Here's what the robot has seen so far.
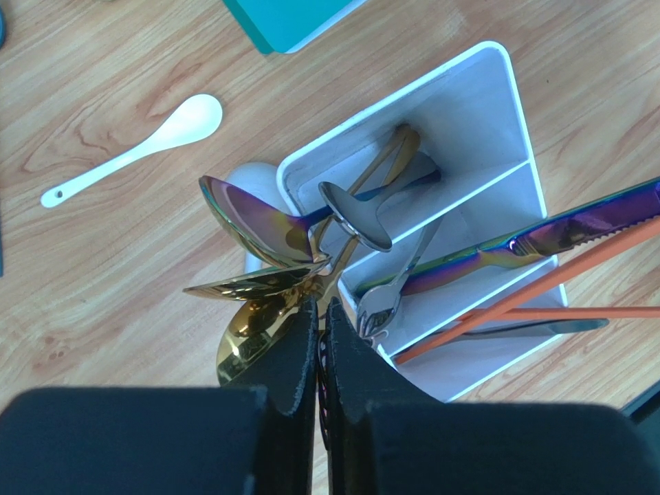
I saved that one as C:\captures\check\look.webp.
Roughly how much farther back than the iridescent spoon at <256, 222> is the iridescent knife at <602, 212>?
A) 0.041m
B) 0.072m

A

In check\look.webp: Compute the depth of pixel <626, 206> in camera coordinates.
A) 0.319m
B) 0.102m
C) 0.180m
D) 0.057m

C

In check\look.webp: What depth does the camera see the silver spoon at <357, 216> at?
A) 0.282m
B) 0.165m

B

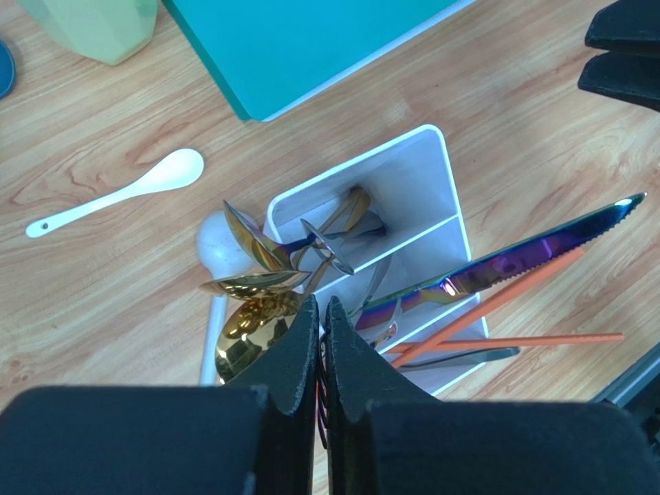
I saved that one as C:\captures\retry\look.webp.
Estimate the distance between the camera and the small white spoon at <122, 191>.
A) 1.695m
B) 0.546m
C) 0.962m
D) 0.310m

D

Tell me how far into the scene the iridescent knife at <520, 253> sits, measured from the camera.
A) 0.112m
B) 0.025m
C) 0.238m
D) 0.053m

C

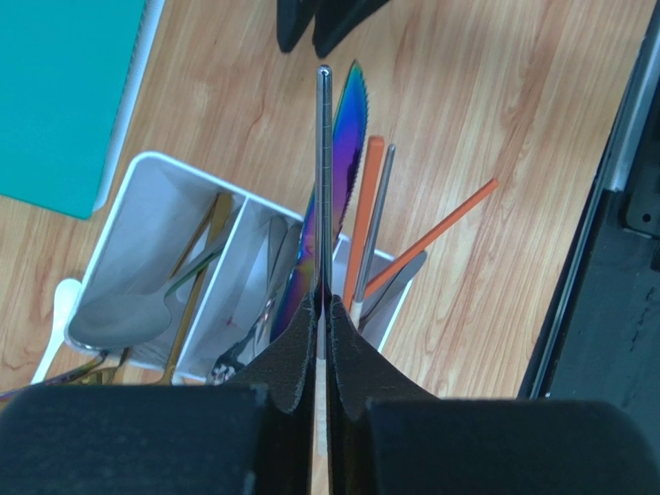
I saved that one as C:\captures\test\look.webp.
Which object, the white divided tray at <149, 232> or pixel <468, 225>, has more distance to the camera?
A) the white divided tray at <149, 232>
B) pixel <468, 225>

B

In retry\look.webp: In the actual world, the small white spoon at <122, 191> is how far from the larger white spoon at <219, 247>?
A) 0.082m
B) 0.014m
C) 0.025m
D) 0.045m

A

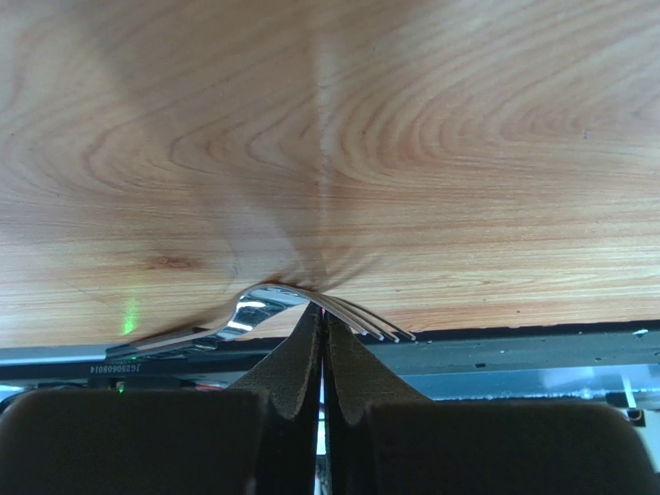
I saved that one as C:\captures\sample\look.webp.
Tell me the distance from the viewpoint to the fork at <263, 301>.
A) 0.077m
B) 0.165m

B

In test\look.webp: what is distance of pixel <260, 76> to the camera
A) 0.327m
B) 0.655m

A

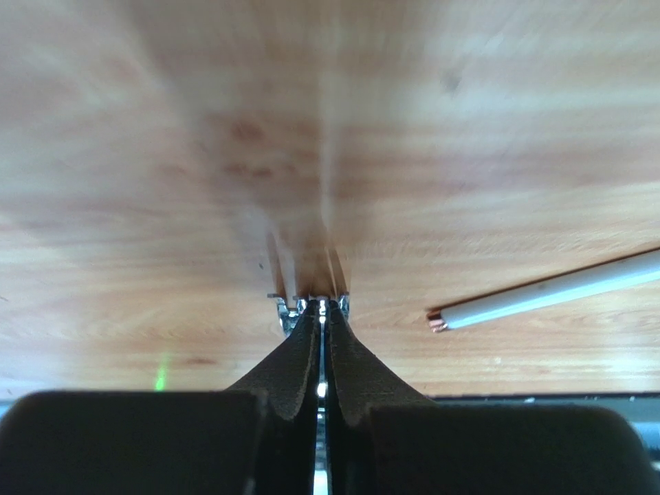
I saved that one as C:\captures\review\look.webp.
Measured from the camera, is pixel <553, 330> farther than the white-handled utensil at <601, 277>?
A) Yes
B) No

A

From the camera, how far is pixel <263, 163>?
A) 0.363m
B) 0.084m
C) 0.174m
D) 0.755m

B

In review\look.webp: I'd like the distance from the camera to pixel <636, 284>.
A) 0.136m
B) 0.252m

A

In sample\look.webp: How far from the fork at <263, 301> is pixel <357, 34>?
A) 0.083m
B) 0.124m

B

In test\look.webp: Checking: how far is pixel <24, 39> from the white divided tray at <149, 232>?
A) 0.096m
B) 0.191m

B

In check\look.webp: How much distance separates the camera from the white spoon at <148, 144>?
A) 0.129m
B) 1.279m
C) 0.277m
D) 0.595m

C

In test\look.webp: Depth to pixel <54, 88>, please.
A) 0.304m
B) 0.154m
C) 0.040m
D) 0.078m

A

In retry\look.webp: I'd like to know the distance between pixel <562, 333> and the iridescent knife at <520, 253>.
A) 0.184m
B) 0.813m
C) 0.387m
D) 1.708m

A

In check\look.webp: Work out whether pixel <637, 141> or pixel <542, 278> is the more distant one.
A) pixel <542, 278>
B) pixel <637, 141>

B

